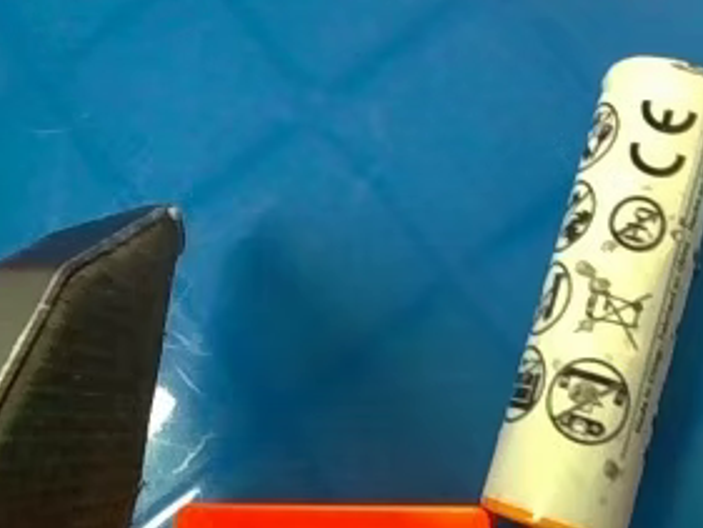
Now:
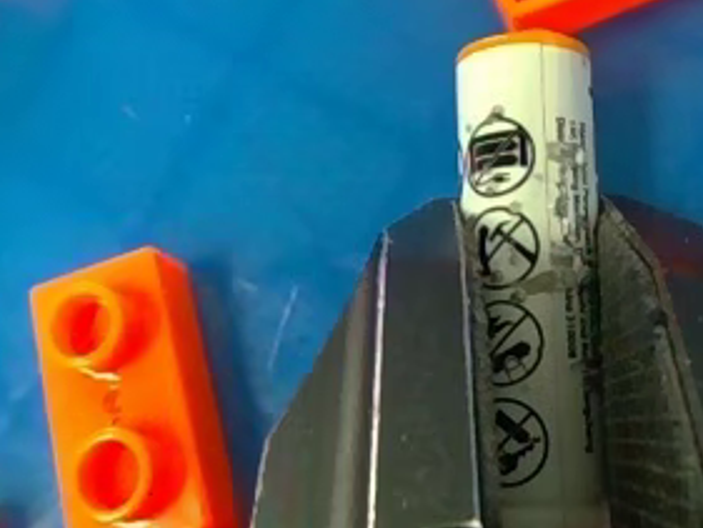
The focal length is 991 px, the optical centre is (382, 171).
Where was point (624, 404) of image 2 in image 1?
on the gripper
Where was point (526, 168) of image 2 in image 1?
moved
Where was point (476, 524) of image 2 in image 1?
on the gripper
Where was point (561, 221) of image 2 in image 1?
moved
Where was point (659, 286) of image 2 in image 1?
on the gripper
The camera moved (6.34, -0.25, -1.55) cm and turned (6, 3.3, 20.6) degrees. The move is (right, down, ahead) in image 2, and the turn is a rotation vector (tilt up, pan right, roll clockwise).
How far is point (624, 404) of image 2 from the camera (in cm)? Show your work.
Match in image 1: it moves with the camera, so can't triangulate
Estimated depth ≈ 8.0 cm
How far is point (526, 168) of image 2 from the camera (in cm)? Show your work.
Match in image 1: it moved, so can't triangulate
Estimated depth ≈ 9.5 cm
